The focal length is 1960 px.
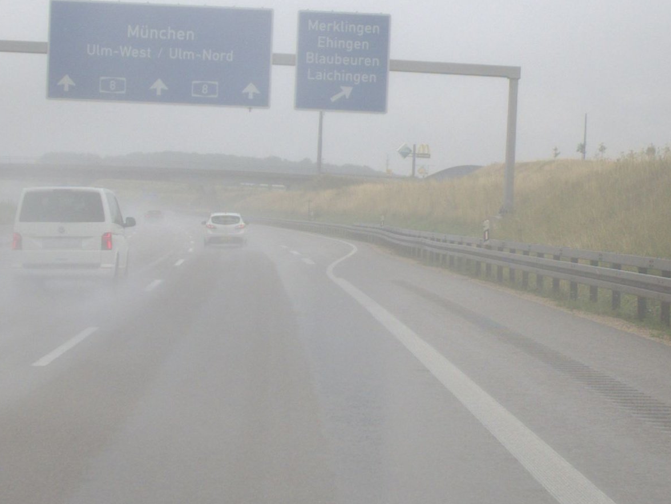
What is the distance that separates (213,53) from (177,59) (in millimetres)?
1509

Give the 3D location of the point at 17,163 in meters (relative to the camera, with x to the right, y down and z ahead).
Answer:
(-12.91, -3.57, 79.27)

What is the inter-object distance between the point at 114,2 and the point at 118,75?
2.97 metres

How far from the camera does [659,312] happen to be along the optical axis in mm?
28152

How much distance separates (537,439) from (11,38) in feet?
222

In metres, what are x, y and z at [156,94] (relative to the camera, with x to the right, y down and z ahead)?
(-7.33, -6.40, 79.82)

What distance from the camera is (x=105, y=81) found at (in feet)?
261

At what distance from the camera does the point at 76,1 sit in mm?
79277

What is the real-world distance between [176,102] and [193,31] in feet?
9.77

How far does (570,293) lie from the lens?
36.6m

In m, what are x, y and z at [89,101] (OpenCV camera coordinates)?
(-10.04, -6.09, 79.48)

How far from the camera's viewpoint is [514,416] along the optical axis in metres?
14.9

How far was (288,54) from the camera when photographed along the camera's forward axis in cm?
7979

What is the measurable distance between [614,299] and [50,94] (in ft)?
166

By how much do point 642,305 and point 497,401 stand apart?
1475 centimetres

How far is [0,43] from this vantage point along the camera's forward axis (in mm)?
79221

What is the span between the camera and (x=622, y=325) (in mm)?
26948

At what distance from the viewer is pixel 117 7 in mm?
79657
